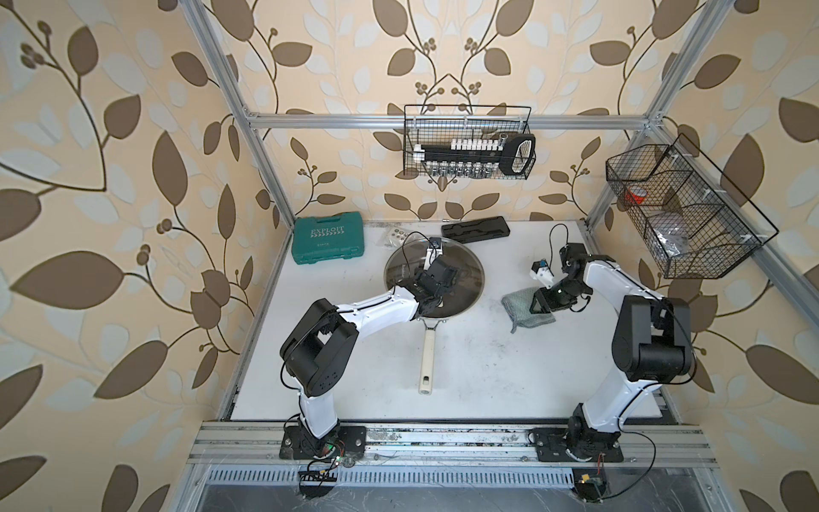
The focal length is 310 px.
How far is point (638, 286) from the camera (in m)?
0.567
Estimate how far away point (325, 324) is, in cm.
52.2
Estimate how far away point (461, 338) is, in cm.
92.8
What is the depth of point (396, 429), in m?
0.784
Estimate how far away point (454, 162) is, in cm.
86.7
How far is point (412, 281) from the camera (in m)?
0.693
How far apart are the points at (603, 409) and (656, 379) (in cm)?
12.7
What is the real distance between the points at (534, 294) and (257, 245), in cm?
87.8
